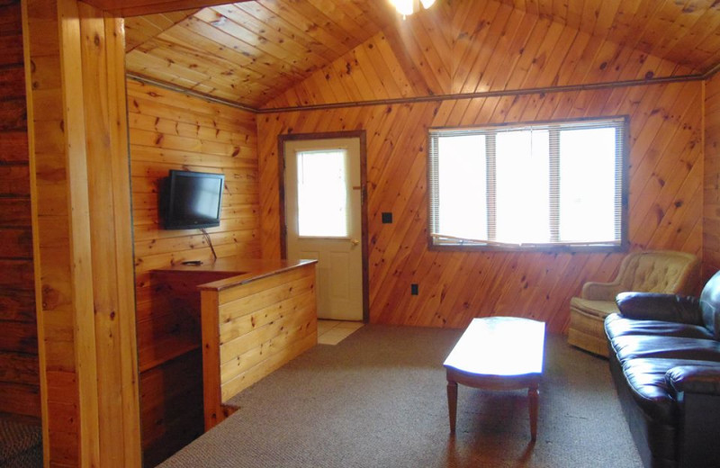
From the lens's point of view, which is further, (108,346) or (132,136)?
(132,136)

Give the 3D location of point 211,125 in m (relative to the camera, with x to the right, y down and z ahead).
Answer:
(-1.42, -1.04, 5.04)

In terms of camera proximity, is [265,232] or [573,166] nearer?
[573,166]

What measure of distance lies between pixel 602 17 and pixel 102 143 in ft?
13.0

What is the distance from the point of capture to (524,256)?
16.7ft

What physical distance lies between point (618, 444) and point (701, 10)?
2.81 meters

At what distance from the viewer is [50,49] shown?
1.95 meters

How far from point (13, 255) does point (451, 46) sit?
14.0ft

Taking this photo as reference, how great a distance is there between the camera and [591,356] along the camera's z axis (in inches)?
166

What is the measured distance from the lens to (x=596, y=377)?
3.74 meters

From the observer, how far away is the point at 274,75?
527cm

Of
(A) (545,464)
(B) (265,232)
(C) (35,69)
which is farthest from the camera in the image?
(B) (265,232)

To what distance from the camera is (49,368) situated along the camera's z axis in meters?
2.06

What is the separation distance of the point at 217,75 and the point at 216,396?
2.83 m

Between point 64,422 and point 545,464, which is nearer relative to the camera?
point 64,422

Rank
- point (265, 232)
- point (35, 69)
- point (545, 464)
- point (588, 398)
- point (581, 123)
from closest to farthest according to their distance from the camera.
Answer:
point (35, 69) < point (545, 464) < point (588, 398) < point (581, 123) < point (265, 232)

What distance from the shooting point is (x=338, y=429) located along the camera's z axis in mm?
2990

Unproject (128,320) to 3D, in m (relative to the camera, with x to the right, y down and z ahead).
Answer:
(-1.01, 0.38, 2.28)

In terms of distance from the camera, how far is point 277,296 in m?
4.09

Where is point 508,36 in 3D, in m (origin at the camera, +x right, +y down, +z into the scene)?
(1.41, -1.88, 4.99)

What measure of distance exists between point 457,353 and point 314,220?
302cm

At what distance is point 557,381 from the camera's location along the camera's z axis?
369 cm

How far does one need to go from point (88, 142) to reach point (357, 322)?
12.9 ft
